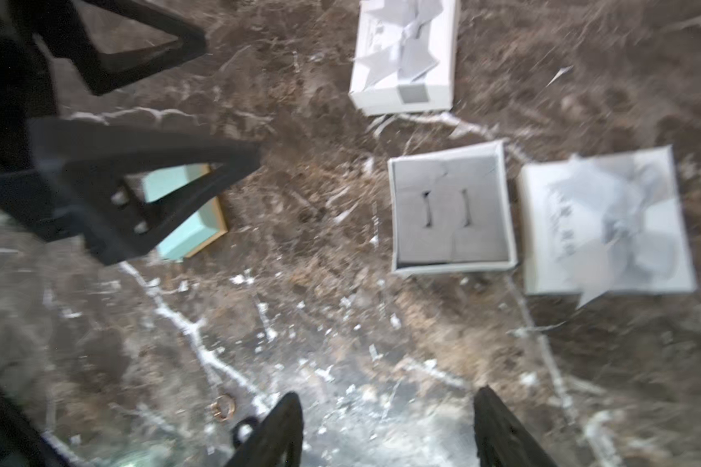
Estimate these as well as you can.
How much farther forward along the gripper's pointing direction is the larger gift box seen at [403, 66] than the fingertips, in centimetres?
Approximately 15.6 centimetres.

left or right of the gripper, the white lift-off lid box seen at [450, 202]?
Right.

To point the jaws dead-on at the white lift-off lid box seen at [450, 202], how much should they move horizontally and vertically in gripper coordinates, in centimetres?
3.8 centimetres to the right, then 3.4 centimetres up.

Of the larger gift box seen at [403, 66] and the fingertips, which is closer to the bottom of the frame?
The fingertips.

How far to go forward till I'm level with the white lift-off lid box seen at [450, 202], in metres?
Approximately 0.104 metres.

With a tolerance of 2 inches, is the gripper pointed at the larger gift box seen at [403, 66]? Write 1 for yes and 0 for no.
0

